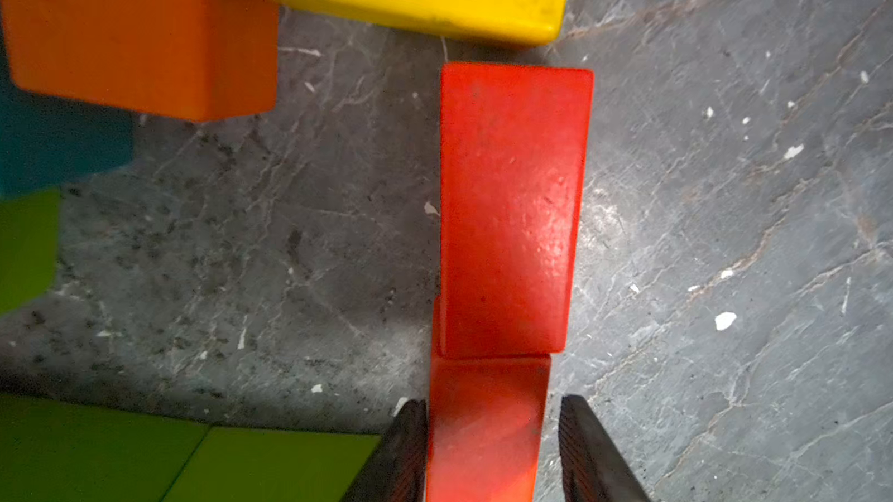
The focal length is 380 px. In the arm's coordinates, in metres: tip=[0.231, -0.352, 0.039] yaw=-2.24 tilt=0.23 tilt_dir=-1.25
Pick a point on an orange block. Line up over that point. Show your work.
Orange block: pixel (128, 3)
Where the gripper would land: (493, 425)
Error right in the image: about -0.058 m
Error up in the image: about 0.088 m
Image right, in the arm's axes = (cos(yaw), sin(yaw)) = (cos(-2.24), sin(-2.24)) = (-0.620, -0.784)
Image up, in the arm's axes = (-sin(yaw), cos(yaw)) = (0.784, -0.620)
Move = error right * image right + error up * image up = -0.058 * (-0.620, -0.784) + 0.088 * (0.784, -0.620) = (0.105, -0.009) m
New position = tip + move = (0.231, -0.352) + (0.105, -0.009) = (0.336, -0.361) m
Distance to move = sqrt(0.105^2 + (-0.009)^2) = 0.105 m
Lined up to begin with (within 0.02 m)? 0.105 >= 0.02, so no
